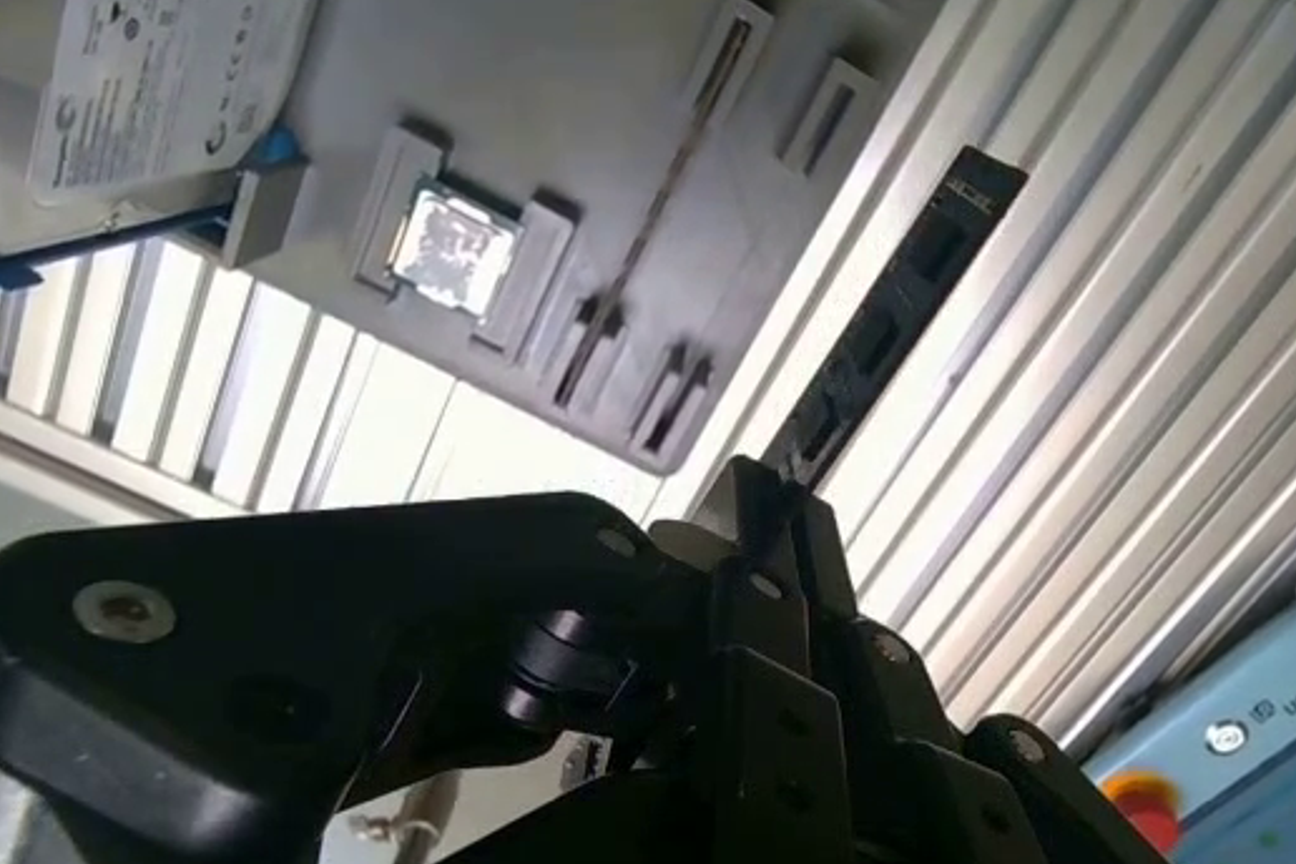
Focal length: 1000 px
Depth comparison of the ram at (x=900, y=297) and the bench at (x=1141, y=335): the farther is the bench.
Measured along its longest side, the ram at (x=900, y=297) is about 53 millimeters.
From the grey fixture at (x=561, y=99) to the ram at (x=900, y=297) it is 225 millimeters.
The z-distance from the camera to the grey fixture at (x=561, y=99) is 318 millimeters.
